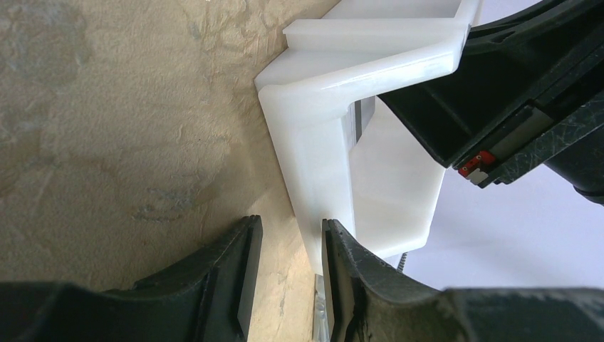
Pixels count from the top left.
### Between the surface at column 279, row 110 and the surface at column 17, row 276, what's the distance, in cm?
8.6 cm.

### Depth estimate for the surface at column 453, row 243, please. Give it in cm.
67.9 cm.

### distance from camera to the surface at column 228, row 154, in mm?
129 mm.

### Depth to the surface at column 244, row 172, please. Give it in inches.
5.6 in.

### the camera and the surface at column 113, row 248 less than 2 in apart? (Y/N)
N.

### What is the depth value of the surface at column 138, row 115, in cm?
9.0 cm.

